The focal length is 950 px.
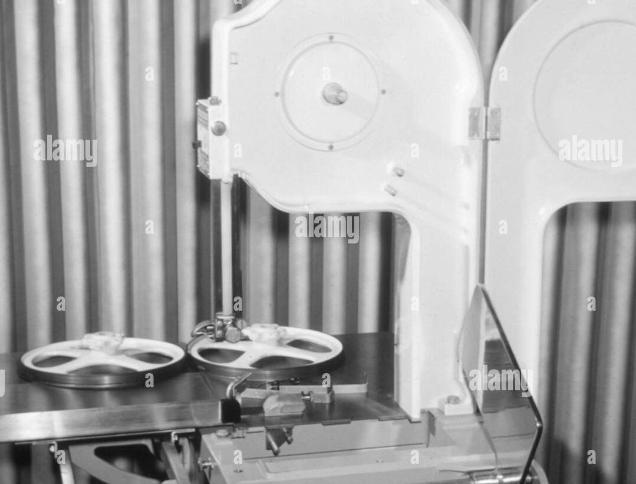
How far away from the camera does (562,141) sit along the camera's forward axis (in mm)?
1617

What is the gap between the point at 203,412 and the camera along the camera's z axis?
61.1 inches

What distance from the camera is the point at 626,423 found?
2606mm

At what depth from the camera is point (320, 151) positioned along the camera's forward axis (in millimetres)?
1544

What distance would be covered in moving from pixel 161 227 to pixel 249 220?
0.22 metres

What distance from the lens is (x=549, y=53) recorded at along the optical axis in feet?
5.19

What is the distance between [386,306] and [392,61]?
1001 millimetres

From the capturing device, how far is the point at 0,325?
7.22 ft

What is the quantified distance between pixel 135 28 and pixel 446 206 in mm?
963

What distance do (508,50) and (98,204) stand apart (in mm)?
1103

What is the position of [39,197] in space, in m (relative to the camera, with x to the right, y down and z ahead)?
(-0.64, -0.10, 2.19)

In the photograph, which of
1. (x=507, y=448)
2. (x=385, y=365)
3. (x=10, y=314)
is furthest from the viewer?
(x=10, y=314)

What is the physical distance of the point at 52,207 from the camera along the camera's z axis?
2.23 meters

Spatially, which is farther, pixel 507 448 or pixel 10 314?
pixel 10 314

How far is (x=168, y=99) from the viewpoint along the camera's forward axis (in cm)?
226

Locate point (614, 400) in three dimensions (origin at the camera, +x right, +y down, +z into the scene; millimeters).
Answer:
(805, 430, 2561)

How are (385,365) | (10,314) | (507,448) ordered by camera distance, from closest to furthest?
(507,448) → (385,365) → (10,314)

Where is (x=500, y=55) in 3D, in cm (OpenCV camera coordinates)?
(30, -31, 157)

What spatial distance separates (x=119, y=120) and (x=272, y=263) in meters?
0.50

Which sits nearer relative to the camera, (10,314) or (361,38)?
(361,38)

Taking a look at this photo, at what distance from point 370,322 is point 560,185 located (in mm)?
882

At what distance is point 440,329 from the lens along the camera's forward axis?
1.65 m
